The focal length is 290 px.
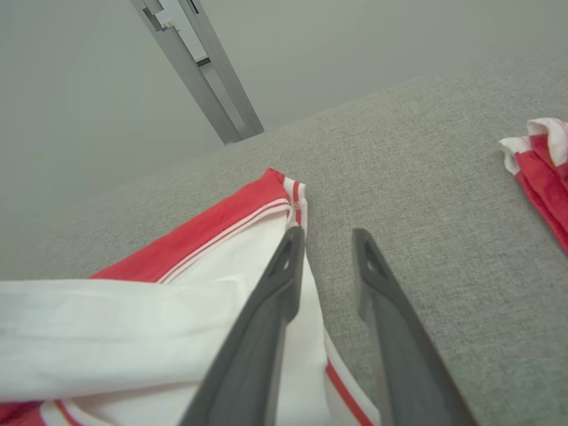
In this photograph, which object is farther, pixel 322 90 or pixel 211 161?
pixel 322 90

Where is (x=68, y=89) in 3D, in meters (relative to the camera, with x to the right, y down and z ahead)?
(-0.391, -0.226, 0.560)

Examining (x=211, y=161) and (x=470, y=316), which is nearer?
(x=470, y=316)

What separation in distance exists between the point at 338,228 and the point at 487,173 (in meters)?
0.090

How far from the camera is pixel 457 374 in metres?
0.098

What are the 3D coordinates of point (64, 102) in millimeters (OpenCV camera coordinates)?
(-408, -206, 576)

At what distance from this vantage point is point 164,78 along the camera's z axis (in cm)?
55.2

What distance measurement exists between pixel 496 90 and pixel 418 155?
0.100 m

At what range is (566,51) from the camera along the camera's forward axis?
21.9 centimetres

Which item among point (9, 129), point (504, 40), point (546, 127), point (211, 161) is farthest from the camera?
point (9, 129)

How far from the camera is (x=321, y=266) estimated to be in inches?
6.02

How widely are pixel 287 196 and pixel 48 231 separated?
0.326 metres

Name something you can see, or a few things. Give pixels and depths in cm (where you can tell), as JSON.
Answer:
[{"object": "white panel", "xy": [86, 332], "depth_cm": 12.9}, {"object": "garment", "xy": [223, 219]}]

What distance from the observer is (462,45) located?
0.492 metres

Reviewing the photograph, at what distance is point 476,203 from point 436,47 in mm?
496

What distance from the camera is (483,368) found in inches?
3.77

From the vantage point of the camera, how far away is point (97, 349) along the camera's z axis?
126 millimetres

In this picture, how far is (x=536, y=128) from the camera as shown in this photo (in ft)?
0.454
